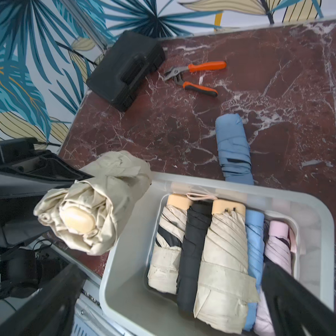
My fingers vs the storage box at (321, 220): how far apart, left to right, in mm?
Estimate: 171 mm right.
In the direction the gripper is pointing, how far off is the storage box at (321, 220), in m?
Looks like 0.11 m.
